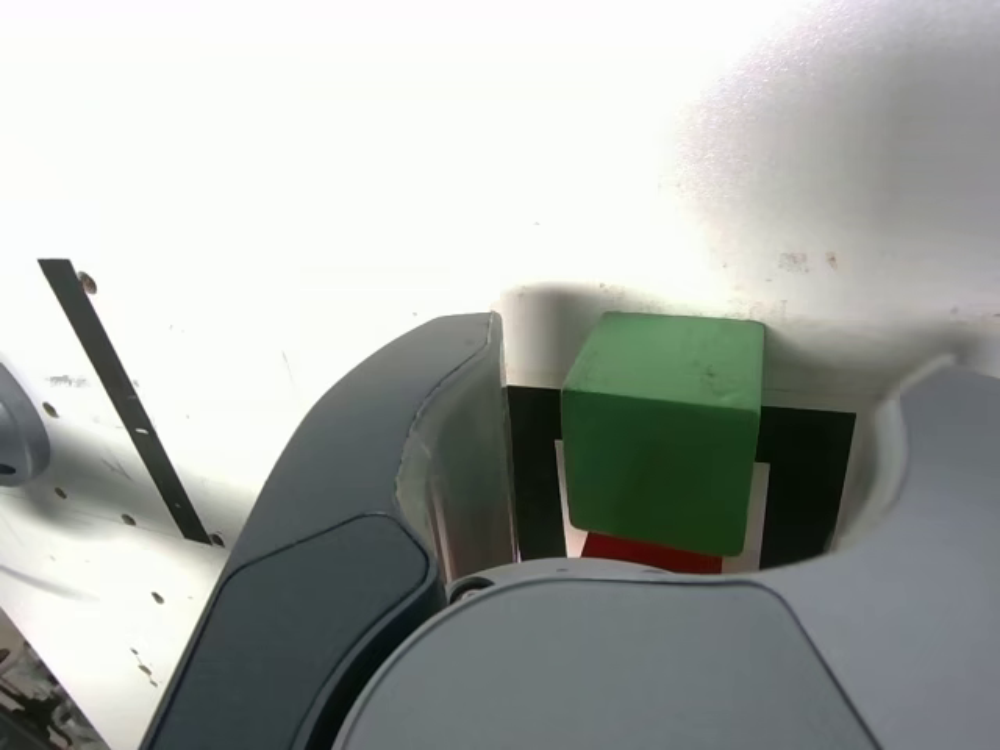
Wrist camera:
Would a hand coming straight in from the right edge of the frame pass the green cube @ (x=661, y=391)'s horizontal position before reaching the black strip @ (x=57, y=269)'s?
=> yes
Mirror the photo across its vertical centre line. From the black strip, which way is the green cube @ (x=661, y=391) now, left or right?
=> left
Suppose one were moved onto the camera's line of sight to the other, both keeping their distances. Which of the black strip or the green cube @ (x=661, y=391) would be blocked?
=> the black strip
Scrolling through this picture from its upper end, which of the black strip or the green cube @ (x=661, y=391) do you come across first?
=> the black strip
